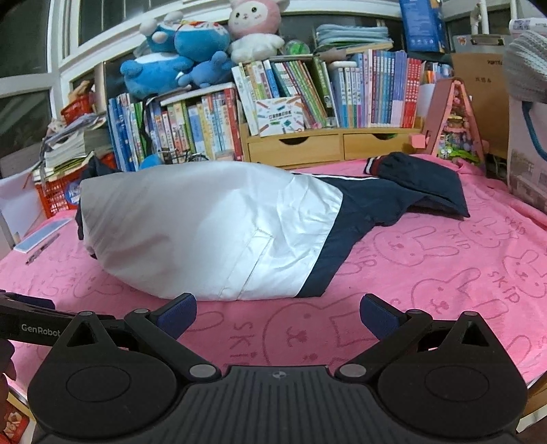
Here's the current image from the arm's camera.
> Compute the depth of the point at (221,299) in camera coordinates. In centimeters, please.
22.5 cm
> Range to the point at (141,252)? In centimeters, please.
20.4 cm
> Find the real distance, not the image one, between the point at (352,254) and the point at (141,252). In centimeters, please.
21.5 cm
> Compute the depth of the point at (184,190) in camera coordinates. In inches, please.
8.3 in
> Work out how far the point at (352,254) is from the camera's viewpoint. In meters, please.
0.275 m
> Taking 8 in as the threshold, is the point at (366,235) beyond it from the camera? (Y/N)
Y
